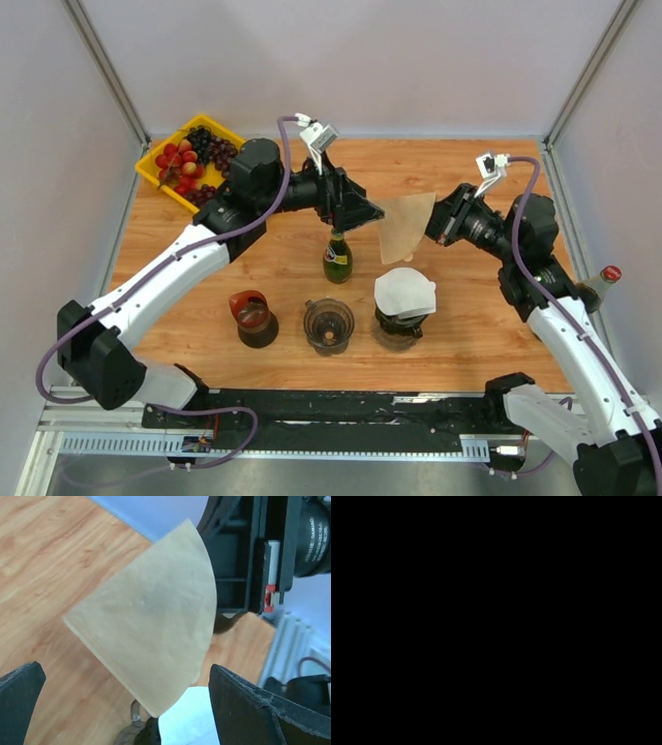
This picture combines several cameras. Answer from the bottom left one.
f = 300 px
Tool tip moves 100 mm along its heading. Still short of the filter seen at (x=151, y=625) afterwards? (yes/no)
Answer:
no
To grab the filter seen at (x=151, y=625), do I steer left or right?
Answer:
right
